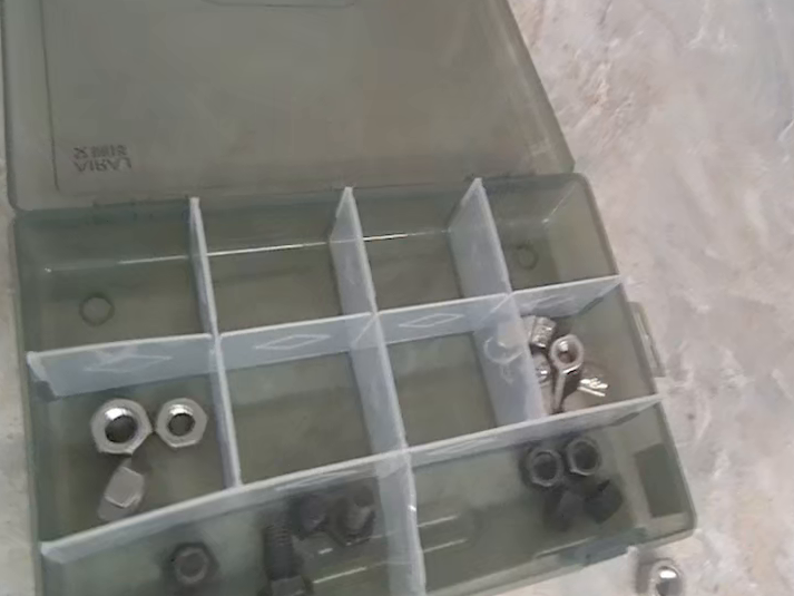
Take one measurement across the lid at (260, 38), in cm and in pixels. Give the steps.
True size ≈ 31.1 cm
Edge pixels: (4, 56), (515, 22)
Size in the image = sqrt((515 - 4)^2 + (56 - 22)^2) = 512 px
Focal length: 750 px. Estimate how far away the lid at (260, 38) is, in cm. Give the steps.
Distance from the camera = focal length * true size / size in the image = 750 * 31.1 / 512 = 45.6 cm
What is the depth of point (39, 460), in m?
0.320
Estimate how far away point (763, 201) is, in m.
0.554
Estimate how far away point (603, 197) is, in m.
0.502
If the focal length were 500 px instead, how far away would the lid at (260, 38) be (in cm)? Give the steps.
Distance from the camera = focal length * true size / size in the image = 500 * 31.1 / 512 = 30.4 cm
